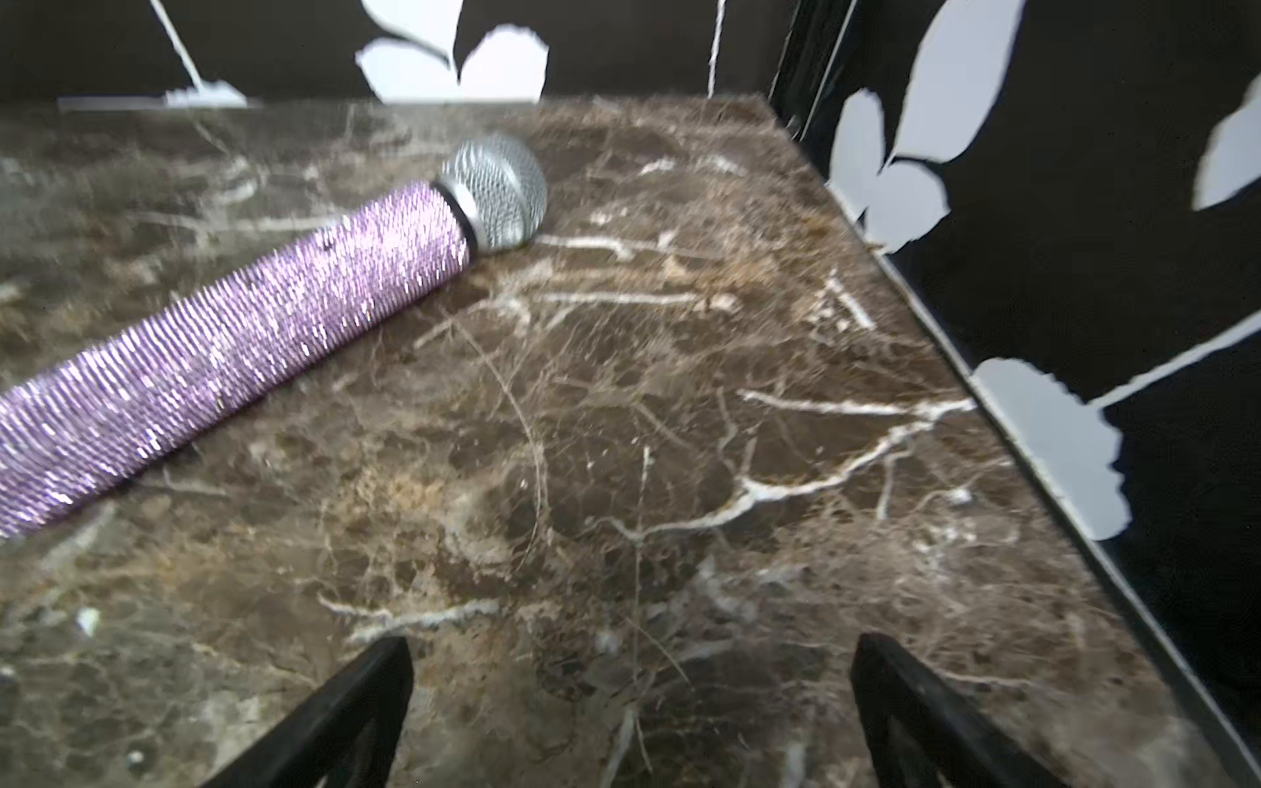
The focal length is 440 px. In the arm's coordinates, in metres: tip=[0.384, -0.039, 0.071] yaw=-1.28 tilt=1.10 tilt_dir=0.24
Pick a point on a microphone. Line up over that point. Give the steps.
Microphone: pixel (146, 389)
Spot straight below the gripper: (608, 690)
Offset right in the picture ≈ -0.164 m
Offset up in the picture ≈ 0.078 m
Picture right, in the arm's axes = (cos(yaw), sin(yaw)) = (cos(-1.28), sin(-1.28)) = (0.287, -0.958)
Picture up, in the arm's axes = (-sin(yaw), cos(yaw)) = (0.958, 0.287)
Move = offset right × picture right + offset up × picture up = -0.164 × (0.287, -0.958) + 0.078 × (0.958, 0.287) = (0.028, 0.179) m
Target = tip + move = (0.384, -0.039) + (0.028, 0.179) = (0.412, 0.140) m
Distance to move = √(0.028² + 0.179²) = 0.181 m
Lined up before moving (within 0.02 m)? 0.181 ≥ 0.02, so no
